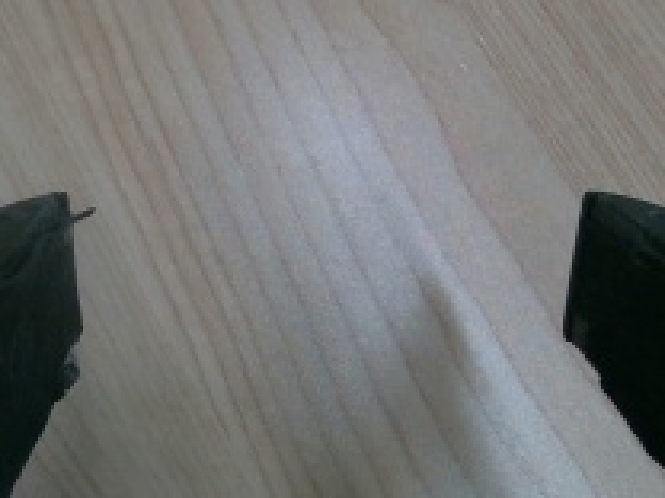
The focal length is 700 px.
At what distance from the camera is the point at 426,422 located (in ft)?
0.456

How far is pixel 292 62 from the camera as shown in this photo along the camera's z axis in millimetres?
150

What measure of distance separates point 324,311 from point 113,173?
2.04 inches

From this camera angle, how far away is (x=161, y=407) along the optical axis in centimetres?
13.4

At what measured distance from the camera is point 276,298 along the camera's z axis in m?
0.140

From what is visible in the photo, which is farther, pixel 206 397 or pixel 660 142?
pixel 660 142

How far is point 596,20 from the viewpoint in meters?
0.160

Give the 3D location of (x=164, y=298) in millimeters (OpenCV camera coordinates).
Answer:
(-34, 10, 137)

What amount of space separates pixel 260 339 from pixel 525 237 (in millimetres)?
59

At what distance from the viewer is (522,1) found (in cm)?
15.9

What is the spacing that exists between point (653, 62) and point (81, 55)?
0.127 metres

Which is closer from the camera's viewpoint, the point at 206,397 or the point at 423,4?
the point at 206,397

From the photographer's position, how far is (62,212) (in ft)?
0.292

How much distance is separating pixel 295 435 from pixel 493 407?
1.54 inches

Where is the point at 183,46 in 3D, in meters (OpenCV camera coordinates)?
(-0.033, -0.045, 0.148)

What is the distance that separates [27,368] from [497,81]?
116mm

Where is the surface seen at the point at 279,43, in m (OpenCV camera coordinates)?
(-0.012, -0.046, 0.150)

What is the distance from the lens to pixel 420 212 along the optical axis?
0.147 meters

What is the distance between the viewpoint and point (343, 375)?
0.455 feet

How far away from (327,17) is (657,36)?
0.075m
